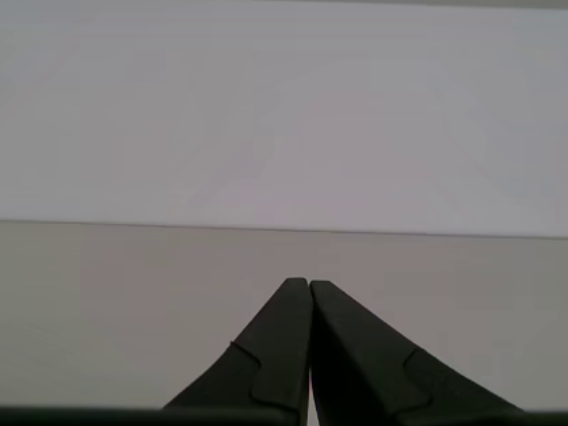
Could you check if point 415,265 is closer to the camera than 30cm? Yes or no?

No

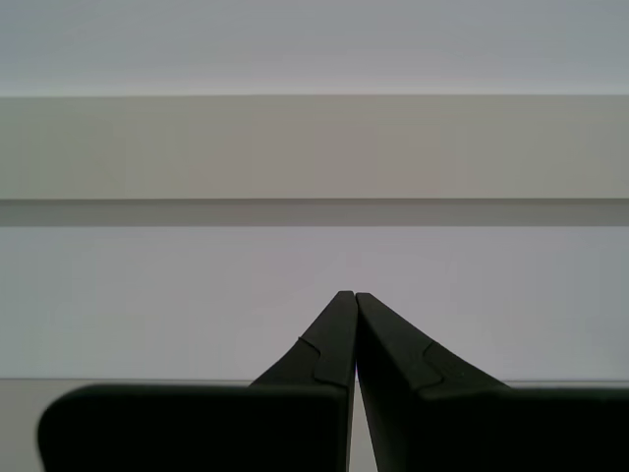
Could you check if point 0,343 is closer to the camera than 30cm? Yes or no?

No

